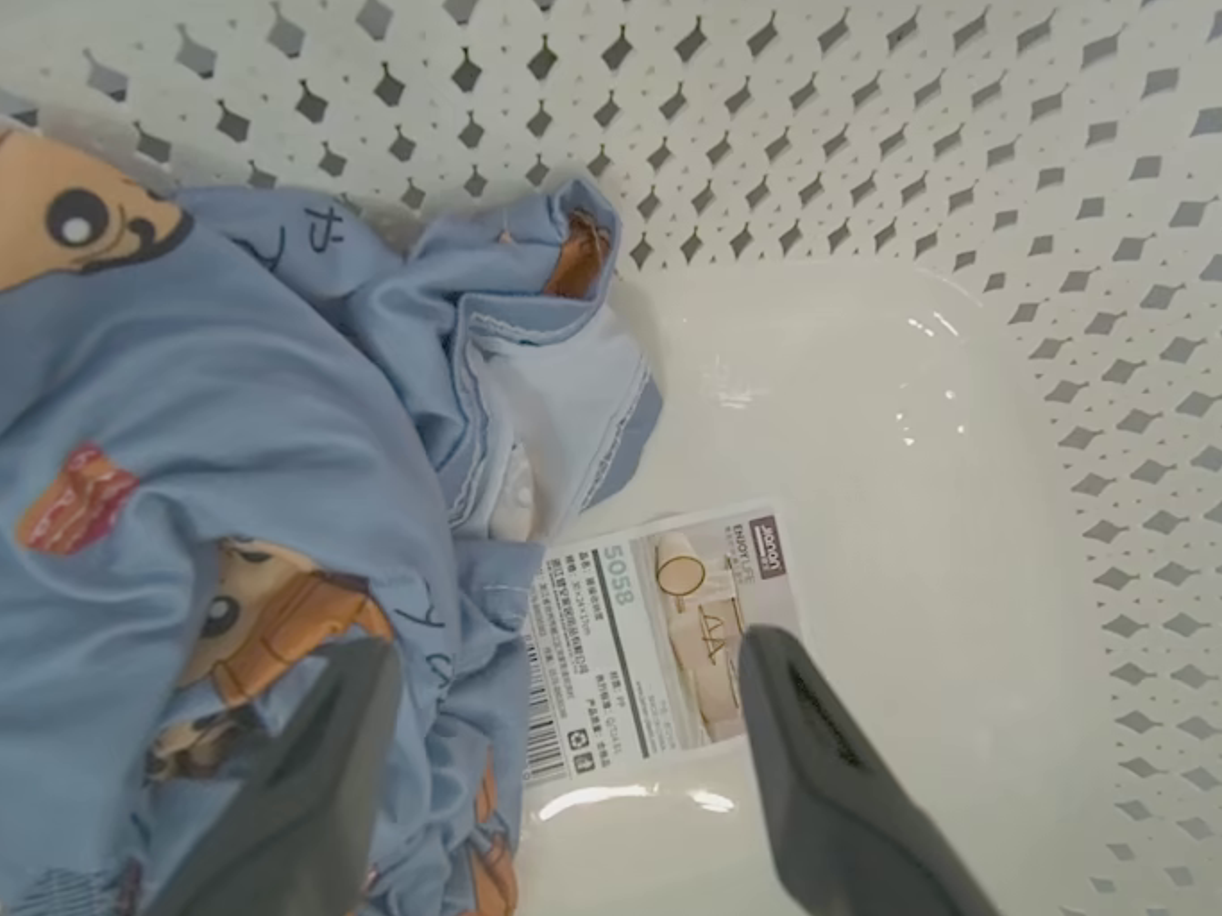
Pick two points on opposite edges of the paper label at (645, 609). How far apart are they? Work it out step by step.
Physical span ~ 5.4 cm
Edge pixels: (628, 530), (676, 752)
Span in pixels = sqrt((676 - 628)**2 + (752 - 530)**2) = 227 px
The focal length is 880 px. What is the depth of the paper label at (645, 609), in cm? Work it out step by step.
Distance = focal length * physical span / span in pixels = 880 * 5.4 / 227 = 20.9 cm
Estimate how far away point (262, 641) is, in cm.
14.8
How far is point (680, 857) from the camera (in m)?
0.21
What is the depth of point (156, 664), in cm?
13.9
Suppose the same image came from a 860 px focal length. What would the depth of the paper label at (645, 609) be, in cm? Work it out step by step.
Distance = focal length * physical span / span in pixels = 860 * 5.4 / 227 = 20.5 cm
